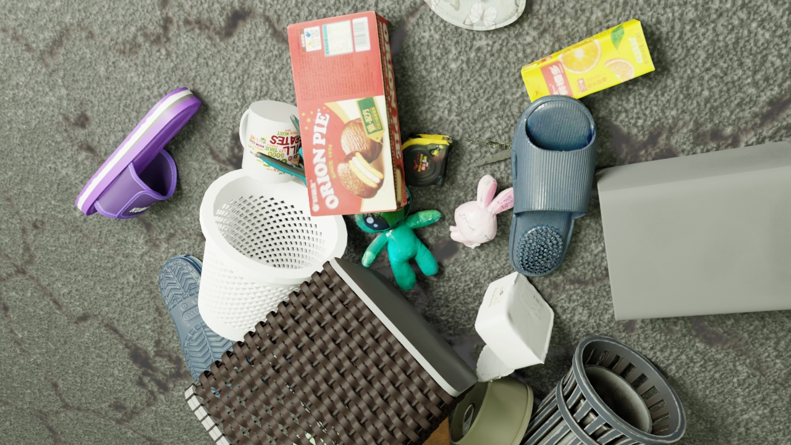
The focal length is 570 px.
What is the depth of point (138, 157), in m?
0.785
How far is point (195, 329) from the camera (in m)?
0.897
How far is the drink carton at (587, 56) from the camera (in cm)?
65.3
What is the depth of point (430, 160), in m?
0.729
